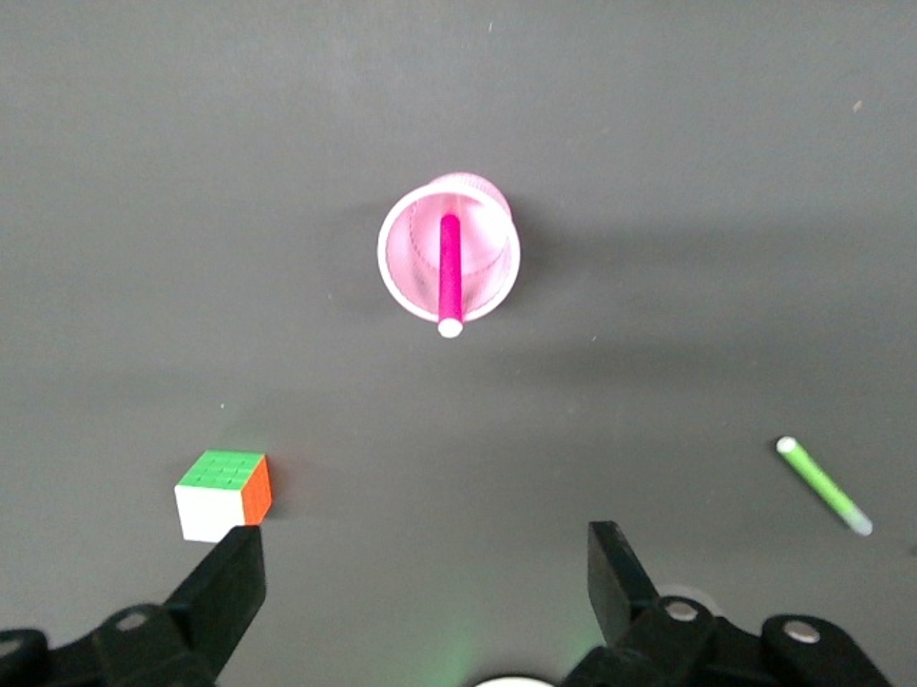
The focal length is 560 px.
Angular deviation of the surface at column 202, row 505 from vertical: 89 deg
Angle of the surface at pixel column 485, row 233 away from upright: 88 deg
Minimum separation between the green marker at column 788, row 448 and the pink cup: 29.6 cm
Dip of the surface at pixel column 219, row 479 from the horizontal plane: 90 deg
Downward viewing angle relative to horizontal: 67 deg
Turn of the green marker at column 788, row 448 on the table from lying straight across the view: 44 deg
